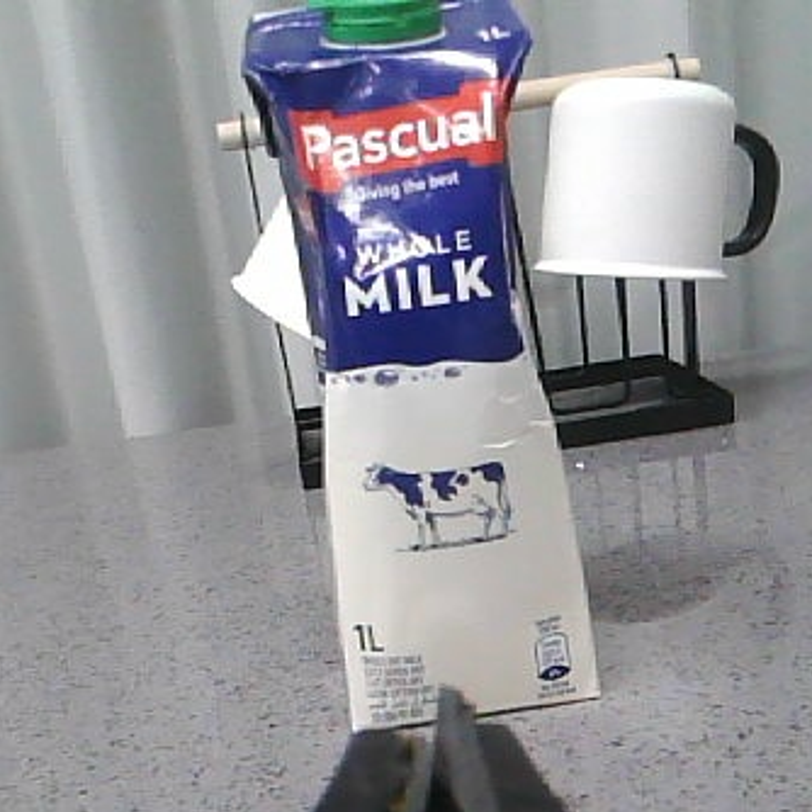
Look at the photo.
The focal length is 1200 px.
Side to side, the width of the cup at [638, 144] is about 8.5 centimetres.
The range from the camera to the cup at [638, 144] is 54.0 centimetres.
